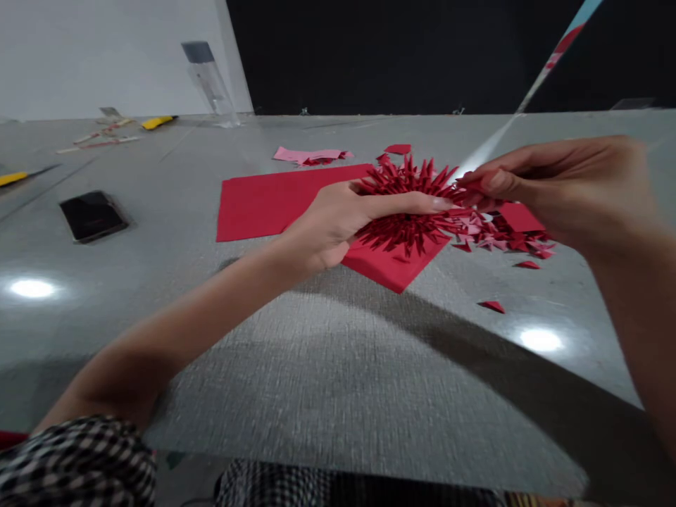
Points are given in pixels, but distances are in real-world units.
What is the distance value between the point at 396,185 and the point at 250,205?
306 mm

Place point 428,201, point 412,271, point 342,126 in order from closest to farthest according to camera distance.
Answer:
point 428,201, point 412,271, point 342,126

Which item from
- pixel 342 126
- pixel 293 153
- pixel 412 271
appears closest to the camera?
pixel 412 271

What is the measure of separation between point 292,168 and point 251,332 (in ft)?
1.404

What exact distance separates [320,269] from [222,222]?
0.287 m

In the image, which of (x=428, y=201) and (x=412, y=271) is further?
(x=412, y=271)

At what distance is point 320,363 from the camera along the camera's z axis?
226mm

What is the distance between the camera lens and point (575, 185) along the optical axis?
0.449 feet

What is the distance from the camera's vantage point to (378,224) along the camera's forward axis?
0.179 m

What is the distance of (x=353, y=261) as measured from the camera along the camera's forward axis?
1.018 ft

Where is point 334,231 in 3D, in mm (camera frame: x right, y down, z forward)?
(-2, -19, 142)

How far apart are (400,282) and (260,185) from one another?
35.8cm

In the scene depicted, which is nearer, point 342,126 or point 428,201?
point 428,201

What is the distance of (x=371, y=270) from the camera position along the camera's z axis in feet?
0.989

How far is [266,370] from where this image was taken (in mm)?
221

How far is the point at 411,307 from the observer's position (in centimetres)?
26.9

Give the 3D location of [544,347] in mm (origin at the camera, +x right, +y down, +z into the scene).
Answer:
(217, 131, 246)

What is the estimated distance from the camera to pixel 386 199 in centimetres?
14.3

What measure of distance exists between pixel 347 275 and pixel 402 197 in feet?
0.583

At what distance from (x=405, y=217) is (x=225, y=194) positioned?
38.2 centimetres

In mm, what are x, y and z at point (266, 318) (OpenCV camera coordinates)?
(-85, 101, 256)

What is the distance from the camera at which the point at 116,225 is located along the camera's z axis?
351 millimetres
